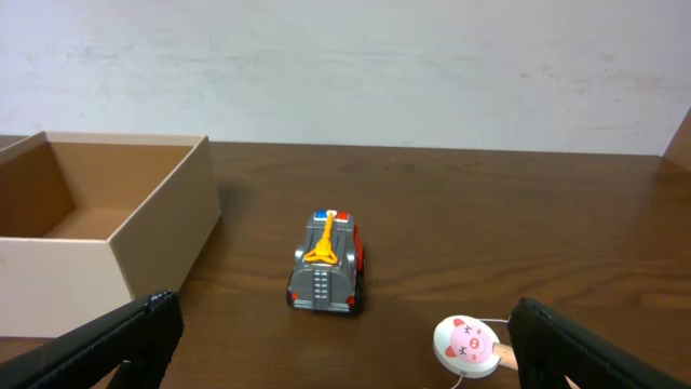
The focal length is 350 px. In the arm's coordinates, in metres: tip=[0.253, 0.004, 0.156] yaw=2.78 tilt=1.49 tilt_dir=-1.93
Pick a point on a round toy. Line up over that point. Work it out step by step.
Round toy: at (464, 344)
Where the gripper would land: below the picture
Gap right in the picture ≈ 0.086 m
Gap up in the picture ≈ 0.109 m
Picture right, in the arm's axes = (cos(yaw), sin(yaw)) = (cos(2.78), sin(2.78)) = (-0.935, 0.354)
Picture up, in the arm's axes = (-sin(yaw), cos(yaw)) = (-0.354, -0.935)
Move = gap right · picture right + gap up · picture up = 0.086 · (-0.935, 0.354) + 0.109 · (-0.354, -0.935) = (-0.119, -0.071) m
Goal = tip + move = (0.253, 0.004) + (-0.119, -0.071) = (0.134, -0.067) m
Distance to move = √((-0.119)² + (-0.071)²) = 0.139 m
Already lined up (within 0.02 m)? 0.139 ≥ 0.02, so no
